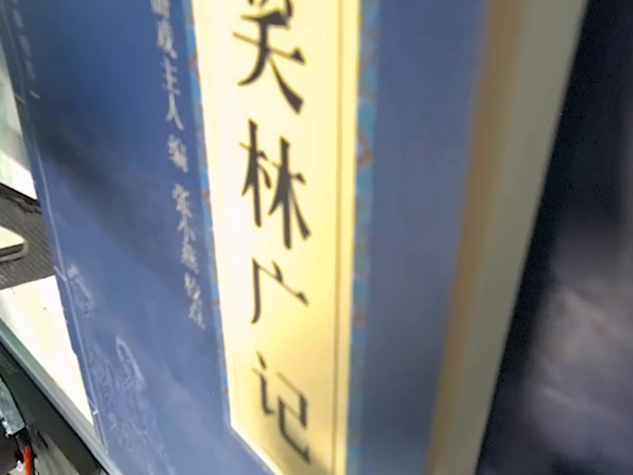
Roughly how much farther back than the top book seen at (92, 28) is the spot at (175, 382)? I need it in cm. 2.7 centimeters
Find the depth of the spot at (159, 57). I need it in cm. 8.4 centimeters
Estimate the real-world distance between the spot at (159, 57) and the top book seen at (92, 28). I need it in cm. 2.1 centimeters
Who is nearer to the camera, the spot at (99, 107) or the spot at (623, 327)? the spot at (623, 327)
